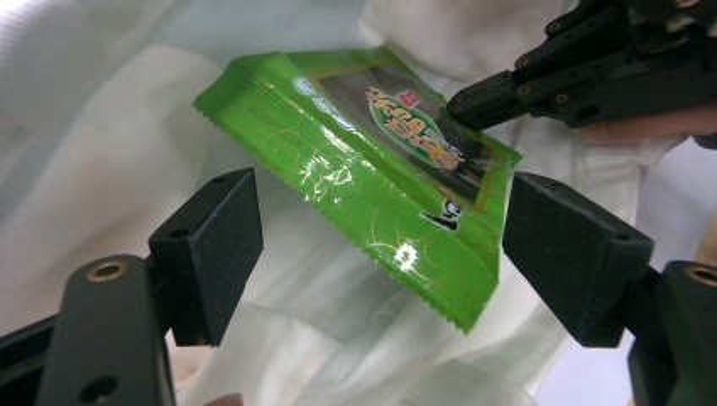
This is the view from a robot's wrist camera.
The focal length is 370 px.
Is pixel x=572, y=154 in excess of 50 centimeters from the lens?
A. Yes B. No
B. No

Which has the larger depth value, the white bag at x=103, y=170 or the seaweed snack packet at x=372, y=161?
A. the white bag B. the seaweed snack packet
B. the seaweed snack packet

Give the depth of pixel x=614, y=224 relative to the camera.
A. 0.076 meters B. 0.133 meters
A. 0.076 meters

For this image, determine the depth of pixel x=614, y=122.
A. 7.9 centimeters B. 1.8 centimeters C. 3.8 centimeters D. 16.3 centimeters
D. 16.3 centimeters

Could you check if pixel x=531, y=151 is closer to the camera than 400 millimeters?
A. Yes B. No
A. Yes

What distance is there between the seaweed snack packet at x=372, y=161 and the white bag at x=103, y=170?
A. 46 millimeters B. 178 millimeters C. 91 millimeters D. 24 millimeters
C. 91 millimeters

